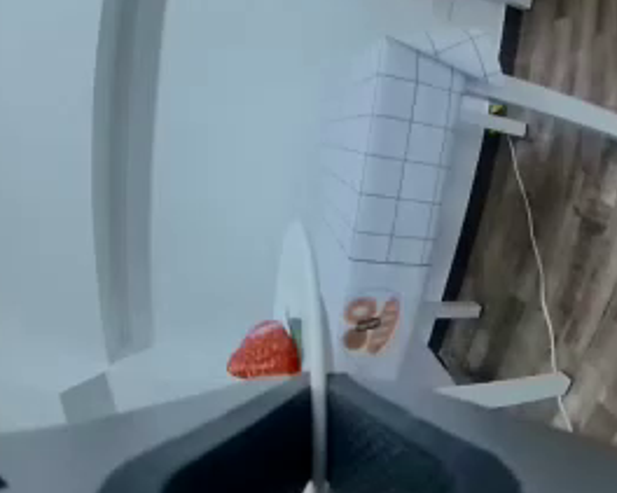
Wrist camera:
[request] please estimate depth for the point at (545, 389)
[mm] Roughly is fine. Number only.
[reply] 833
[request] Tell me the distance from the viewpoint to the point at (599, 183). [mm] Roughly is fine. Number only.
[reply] 787
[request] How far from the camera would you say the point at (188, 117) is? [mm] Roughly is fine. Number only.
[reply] 1064
